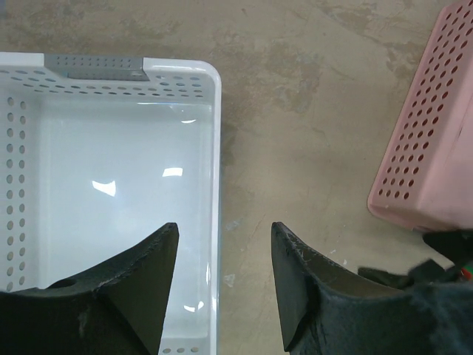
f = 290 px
L/R offset to the pink basket at pixel (423, 186) from the tips in centimeters? Answer: 19.3 cm right
Along the approach direction, how far is the pink basket at pixel (423, 186) past the fingertips in centimeters? Answer: 10.6 cm
The white basket at pixel (109, 160) closer than 56 cm to the fingertips? Return a boolean. Answer: true
